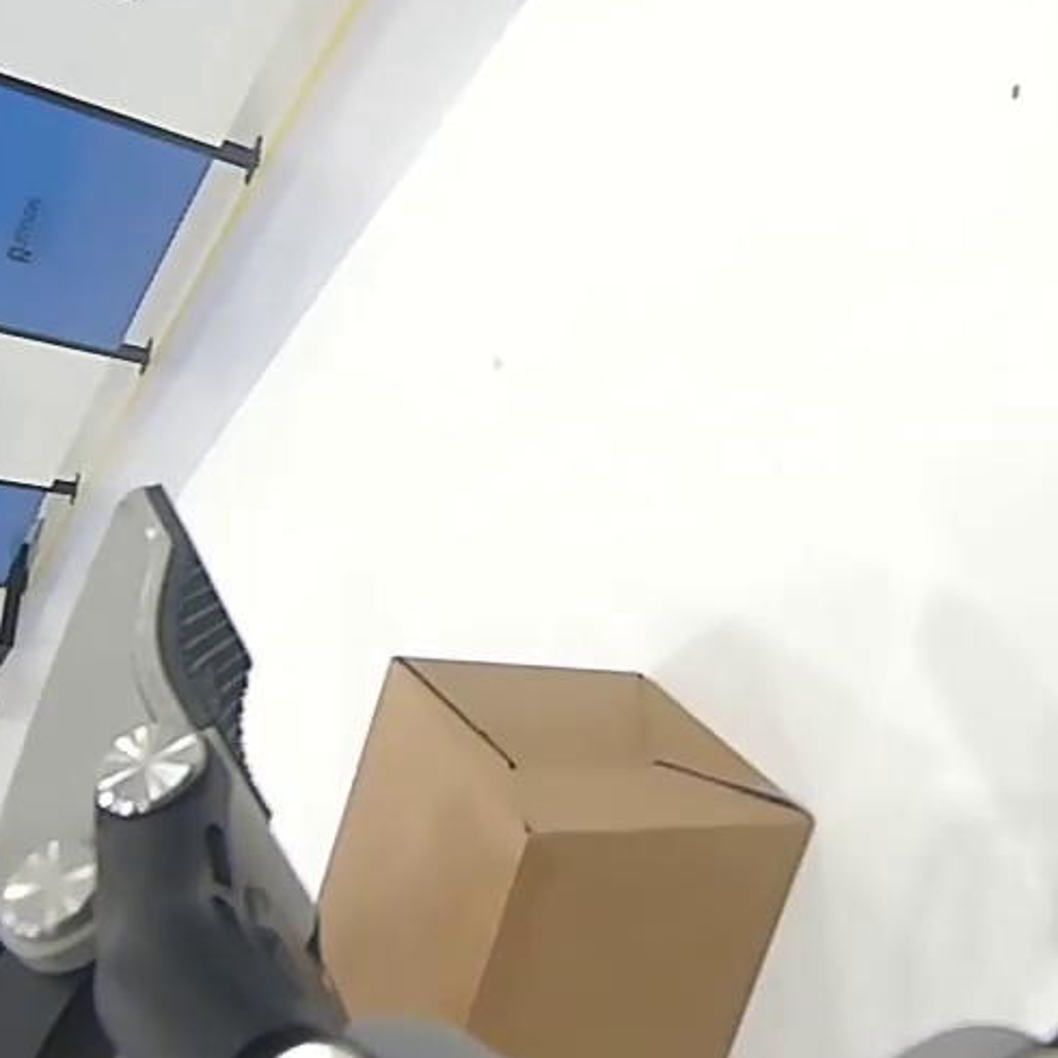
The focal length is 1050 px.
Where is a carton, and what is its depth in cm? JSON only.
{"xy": [560, 869], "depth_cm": 21.7}
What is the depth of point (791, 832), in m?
0.251
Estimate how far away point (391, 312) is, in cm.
55.4
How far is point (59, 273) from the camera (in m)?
4.321
